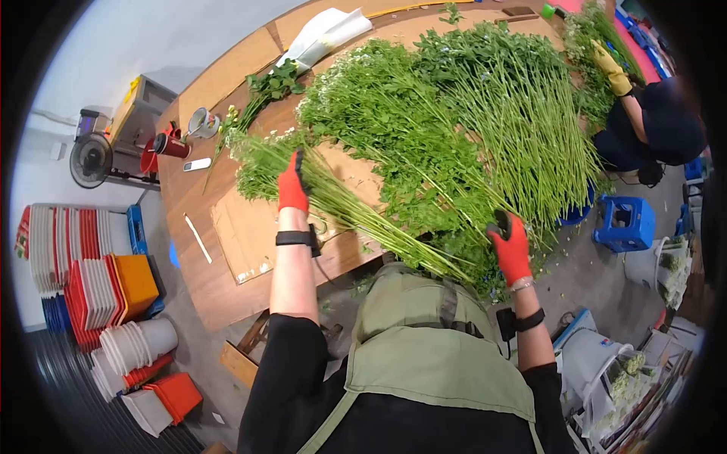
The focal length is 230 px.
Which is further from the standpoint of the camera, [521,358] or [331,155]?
[331,155]

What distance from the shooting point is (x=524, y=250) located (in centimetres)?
38.6

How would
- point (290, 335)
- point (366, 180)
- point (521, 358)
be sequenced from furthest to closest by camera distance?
point (366, 180)
point (521, 358)
point (290, 335)

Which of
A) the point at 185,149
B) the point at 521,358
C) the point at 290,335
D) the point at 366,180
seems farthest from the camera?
the point at 185,149

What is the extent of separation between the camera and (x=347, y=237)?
2.121ft

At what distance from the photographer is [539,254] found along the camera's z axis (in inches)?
46.41

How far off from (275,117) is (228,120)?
19.5 cm

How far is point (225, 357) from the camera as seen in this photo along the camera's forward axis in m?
0.850

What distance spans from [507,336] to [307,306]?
0.404m

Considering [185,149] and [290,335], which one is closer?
[290,335]

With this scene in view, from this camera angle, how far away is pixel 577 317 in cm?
101.0

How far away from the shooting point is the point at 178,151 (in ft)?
2.170

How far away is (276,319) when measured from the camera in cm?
33.6

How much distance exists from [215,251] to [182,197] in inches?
12.90

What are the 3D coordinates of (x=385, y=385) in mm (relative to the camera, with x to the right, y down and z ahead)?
(21, 165, 209)

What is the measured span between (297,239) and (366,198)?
28.6 centimetres

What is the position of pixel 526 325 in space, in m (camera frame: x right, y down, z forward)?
(0.308, 0.179, 0.338)

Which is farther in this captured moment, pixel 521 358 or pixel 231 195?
pixel 231 195

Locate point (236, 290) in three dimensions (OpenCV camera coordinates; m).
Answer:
(-0.453, 0.209, 0.708)

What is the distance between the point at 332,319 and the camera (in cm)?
143.2

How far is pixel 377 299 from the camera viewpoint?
1.655ft

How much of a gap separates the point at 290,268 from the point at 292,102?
1.978ft

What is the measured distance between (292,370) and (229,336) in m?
1.737
